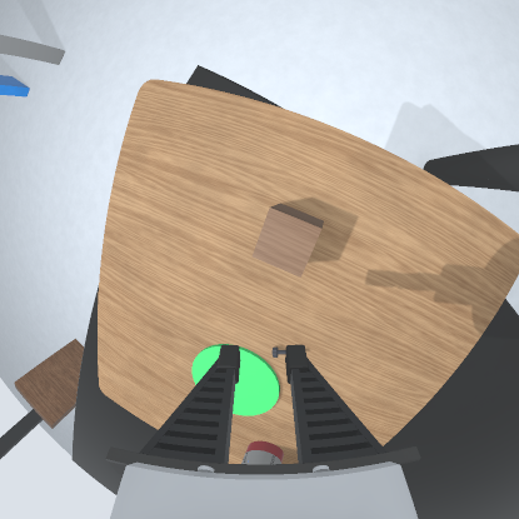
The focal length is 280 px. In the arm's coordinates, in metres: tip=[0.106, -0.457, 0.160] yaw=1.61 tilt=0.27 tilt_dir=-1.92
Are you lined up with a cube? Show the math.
Cube: at (288, 239)
Going straight down, the gripper lands at: (293, 283)
Offset right in the picture ~ 0.001 m
Offset up in the picture ~ 0.043 m
Picture right, in the arm's axes = (cos(yaw), sin(yaw)) = (cos(1.61), sin(1.61)) = (-0.039, 0.999)
Picture up, in the arm's axes = (-sin(yaw), cos(yaw)) = (-0.999, -0.039)
Move = offset right * picture right + offset up * picture up = 0.001 * (-0.039, 0.999) + 0.043 * (-0.999, -0.039) = (-0.043, -0.001) m
Goal = tip + move = (0.106, -0.457) + (-0.043, -0.001) = (0.063, -0.458) m
Distance to move = sqrt((-0.043)**2 + (-0.001)**2) = 0.043 m
Lined up (within 0.02 m)? 0.043 >= 0.02, so no
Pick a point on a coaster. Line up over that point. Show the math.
Coaster: at (253, 380)
Going straight down, the gripper lands at: (293, 283)
Offset right in the picture ~ -0.034 m
Offset up in the picture ~ -0.106 m
Picture right, in the arm's axes = (cos(yaw), sin(yaw)) = (cos(1.61), sin(1.61)) = (-0.039, 0.999)
Picture up, in the arm's axes = (-sin(yaw), cos(yaw)) = (-0.999, -0.039)
Move = offset right * picture right + offset up * picture up = -0.034 * (-0.039, 0.999) + (-0.106) * (-0.999, -0.039) = (0.107, -0.030) m
Goal = tip + move = (0.106, -0.457) + (0.107, -0.030) = (0.213, -0.487) m
Distance to move = sqrt(0.107**2 + (-0.030)**2) = 0.111 m
Lined up to begin with (within 0.02 m)? 0.111 >= 0.02, so no
